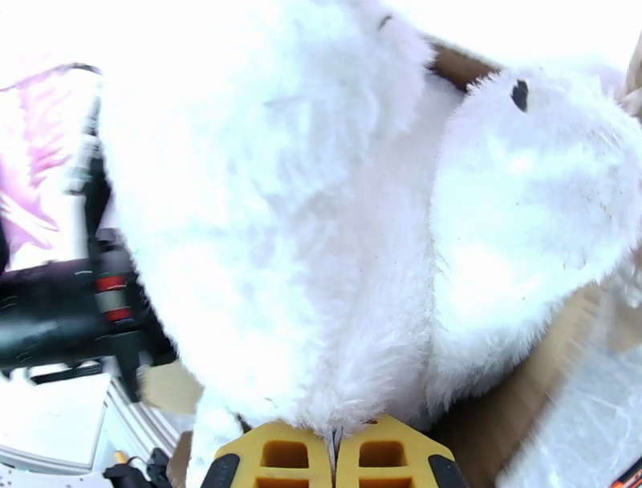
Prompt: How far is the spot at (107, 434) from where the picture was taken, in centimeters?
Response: 48.8cm

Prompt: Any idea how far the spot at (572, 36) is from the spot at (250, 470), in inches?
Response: 20.4in

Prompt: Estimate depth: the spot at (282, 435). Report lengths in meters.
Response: 0.068m

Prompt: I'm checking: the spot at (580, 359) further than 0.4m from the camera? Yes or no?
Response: no

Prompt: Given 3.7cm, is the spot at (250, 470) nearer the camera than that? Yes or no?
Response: no

